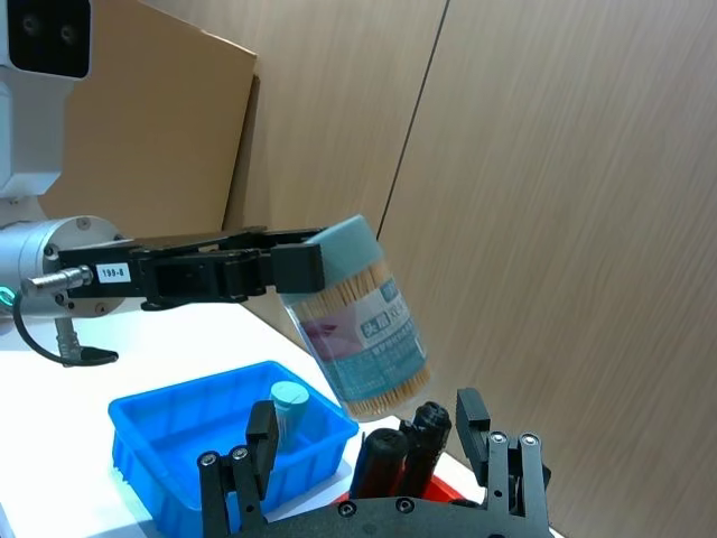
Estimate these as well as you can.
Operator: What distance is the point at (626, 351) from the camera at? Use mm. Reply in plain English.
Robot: 512 millimetres.
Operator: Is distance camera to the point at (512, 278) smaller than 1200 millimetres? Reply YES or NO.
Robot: YES
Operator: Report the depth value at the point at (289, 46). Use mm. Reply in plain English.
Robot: 796 millimetres or so.
